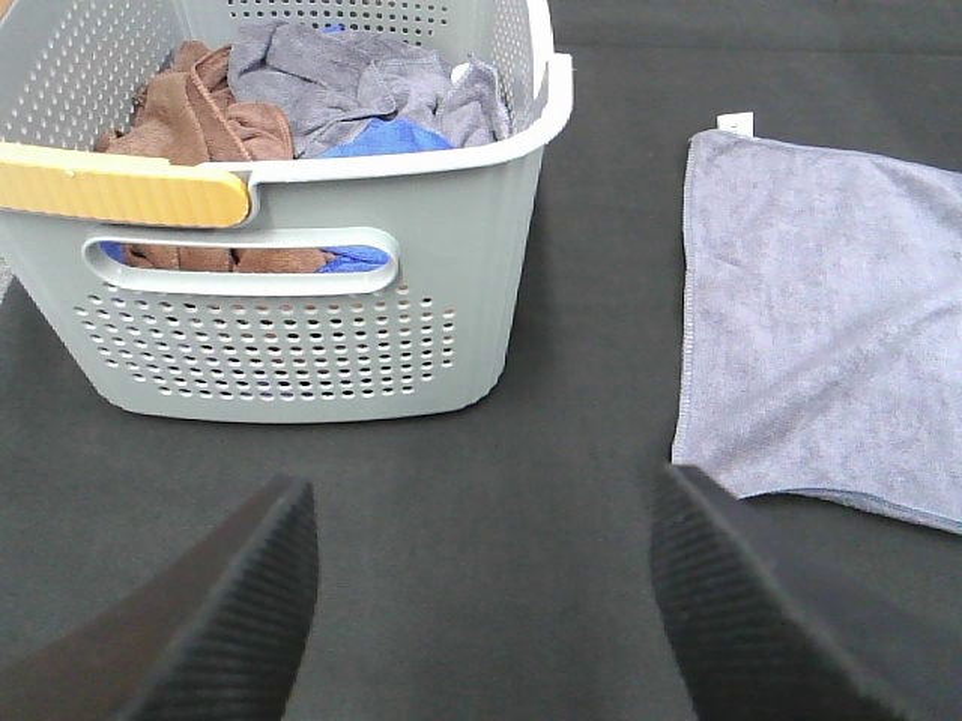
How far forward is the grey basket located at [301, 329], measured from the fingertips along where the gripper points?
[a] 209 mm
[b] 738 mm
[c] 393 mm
a
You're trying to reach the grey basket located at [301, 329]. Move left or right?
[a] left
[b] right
a
